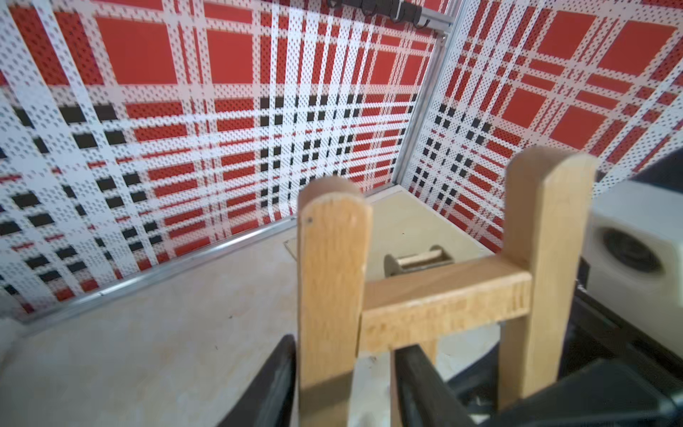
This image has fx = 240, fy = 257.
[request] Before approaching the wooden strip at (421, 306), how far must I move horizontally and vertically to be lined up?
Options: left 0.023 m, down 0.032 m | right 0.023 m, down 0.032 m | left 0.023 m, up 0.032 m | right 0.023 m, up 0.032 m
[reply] right 0.023 m, up 0.032 m
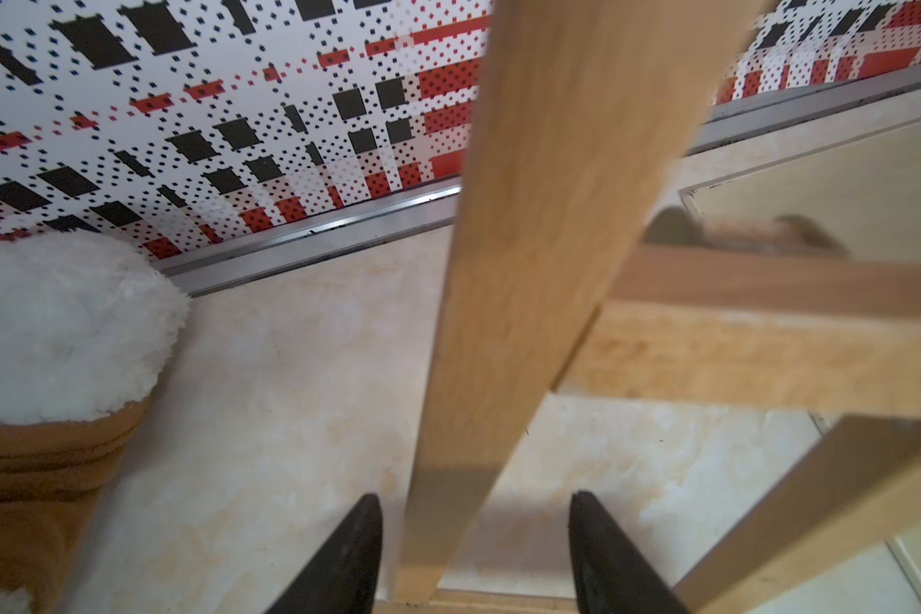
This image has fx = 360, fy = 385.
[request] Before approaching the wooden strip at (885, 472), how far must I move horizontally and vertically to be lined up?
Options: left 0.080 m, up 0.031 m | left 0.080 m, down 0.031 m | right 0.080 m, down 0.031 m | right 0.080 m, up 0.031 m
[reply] right 0.080 m, up 0.031 m
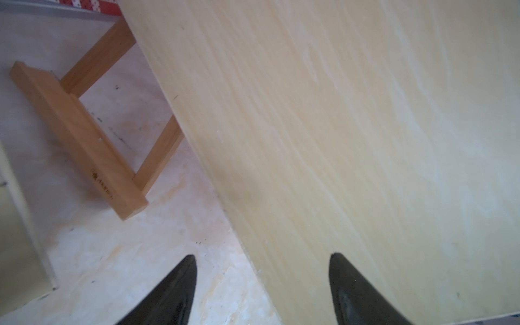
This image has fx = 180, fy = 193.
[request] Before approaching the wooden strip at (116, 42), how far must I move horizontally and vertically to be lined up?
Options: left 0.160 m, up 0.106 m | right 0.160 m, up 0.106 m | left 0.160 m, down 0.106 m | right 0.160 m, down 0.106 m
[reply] left 0.160 m, up 0.106 m
